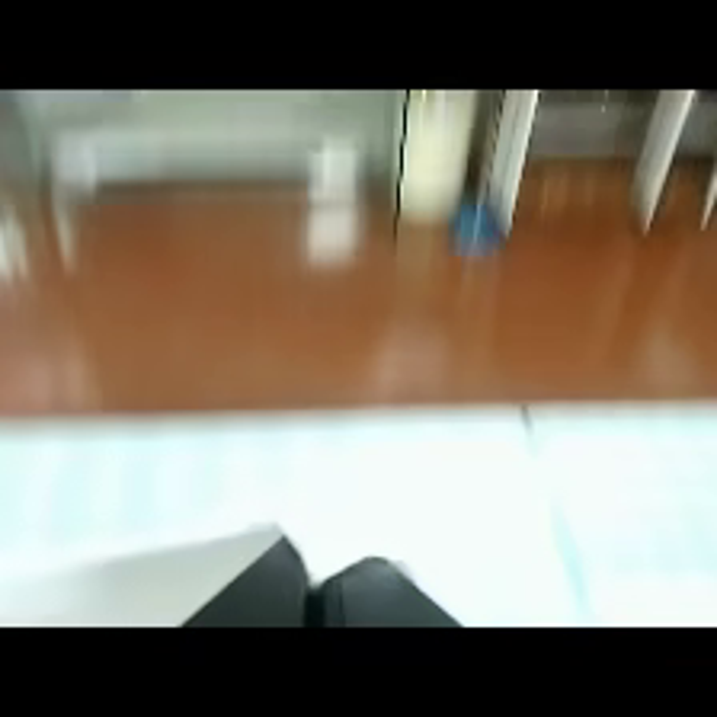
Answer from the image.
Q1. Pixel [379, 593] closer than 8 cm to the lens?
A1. No

